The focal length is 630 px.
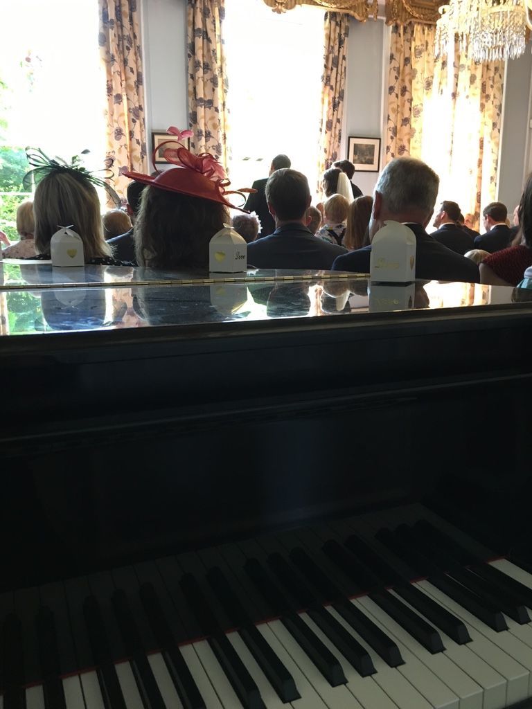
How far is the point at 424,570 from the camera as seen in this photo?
94cm

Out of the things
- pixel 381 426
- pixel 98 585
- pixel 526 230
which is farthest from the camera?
pixel 526 230

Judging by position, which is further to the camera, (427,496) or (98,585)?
(427,496)

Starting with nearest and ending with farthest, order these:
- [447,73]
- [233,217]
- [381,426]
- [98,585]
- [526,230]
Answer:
[98,585]
[381,426]
[526,230]
[233,217]
[447,73]

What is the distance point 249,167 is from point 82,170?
5334mm

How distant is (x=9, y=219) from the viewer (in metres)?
6.98

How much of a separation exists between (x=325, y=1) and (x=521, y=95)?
360 cm

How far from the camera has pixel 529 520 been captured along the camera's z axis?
105 centimetres

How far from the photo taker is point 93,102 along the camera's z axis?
7.05 meters

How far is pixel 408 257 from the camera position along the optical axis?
4.72 feet

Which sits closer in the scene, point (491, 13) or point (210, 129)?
point (491, 13)

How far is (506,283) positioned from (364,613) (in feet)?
6.45

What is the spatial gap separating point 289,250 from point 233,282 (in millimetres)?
1713

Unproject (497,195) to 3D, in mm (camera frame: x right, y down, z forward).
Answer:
(3500, -2402, 9492)

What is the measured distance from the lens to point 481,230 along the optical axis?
977cm

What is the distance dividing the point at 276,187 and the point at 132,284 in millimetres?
2042

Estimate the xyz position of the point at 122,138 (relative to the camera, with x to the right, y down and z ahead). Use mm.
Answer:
(-1609, -2424, 7035)

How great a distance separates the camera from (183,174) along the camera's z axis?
7.29ft

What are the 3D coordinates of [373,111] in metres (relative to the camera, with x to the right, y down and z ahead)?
(1.43, -3.25, 8.41)

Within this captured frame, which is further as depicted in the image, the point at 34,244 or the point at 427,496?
the point at 34,244

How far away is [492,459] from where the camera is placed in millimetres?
1028

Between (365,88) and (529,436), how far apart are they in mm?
8180

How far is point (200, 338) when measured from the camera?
0.74m
